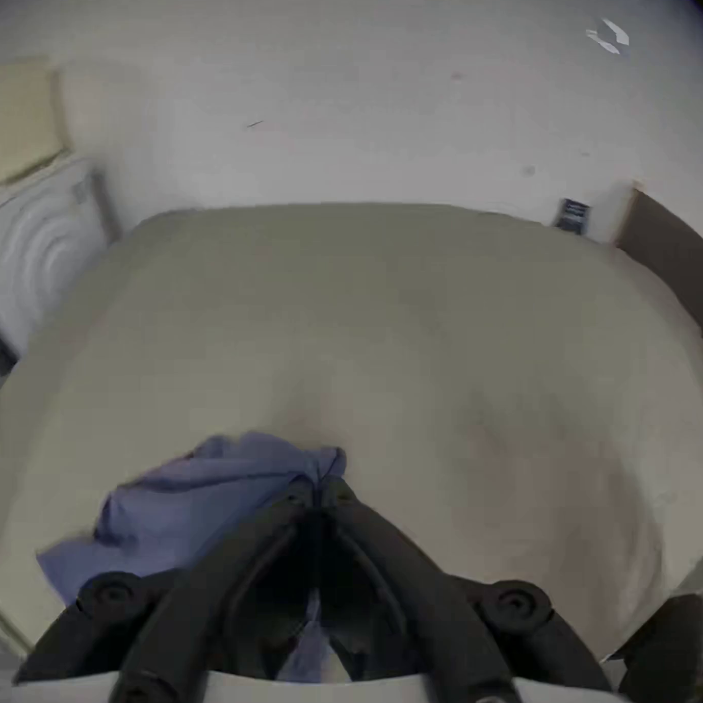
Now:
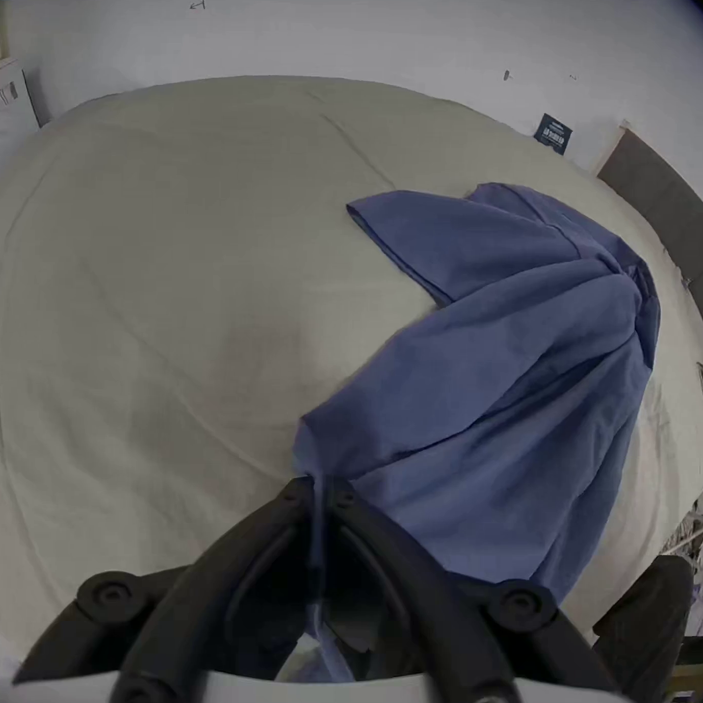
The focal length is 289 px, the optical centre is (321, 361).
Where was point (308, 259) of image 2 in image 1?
[395, 464]
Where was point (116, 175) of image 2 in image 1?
[250, 376]
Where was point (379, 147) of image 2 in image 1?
[429, 340]
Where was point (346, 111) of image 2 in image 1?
[400, 288]
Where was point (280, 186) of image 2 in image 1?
[371, 404]
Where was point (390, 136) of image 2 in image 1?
[435, 319]
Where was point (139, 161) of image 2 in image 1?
[264, 363]
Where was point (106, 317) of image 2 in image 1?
hidden
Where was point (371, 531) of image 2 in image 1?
on the gripper
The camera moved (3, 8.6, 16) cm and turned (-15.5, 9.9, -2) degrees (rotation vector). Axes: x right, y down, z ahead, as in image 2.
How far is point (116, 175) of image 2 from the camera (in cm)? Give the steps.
Match in image 1: (250, 376)
Lens distortion: too large to triangulate
Estimated depth ≈ 18.1 cm
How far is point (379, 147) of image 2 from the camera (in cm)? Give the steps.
Match in image 1: (429, 340)
Lens distortion: too large to triangulate
Estimated depth ≈ 24.3 cm
